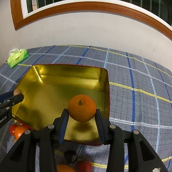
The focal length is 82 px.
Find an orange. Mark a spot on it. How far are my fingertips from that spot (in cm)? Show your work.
Where the fingertips would meet: pixel (82, 112), depth ~ 12.9 cm
Orange: pixel (81, 107), depth ~ 10.3 cm
Ahead = object depth - fingertip depth = 10.3 - 12.9 = -2.6 cm
Right of the fingertips ~ -0.1 cm
Down from the fingertips ~ -1.4 cm
Straight-line distance = sqrt(ahead**2 + right**2 + down**2) = sqrt((-2.6)**2 + (-0.1)**2 + (-1.4)**2) = 3.0 cm
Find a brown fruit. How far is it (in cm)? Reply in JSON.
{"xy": [17, 92], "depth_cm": 14.2}
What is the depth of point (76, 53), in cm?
35.3
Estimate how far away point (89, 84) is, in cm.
23.2
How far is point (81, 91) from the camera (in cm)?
21.9
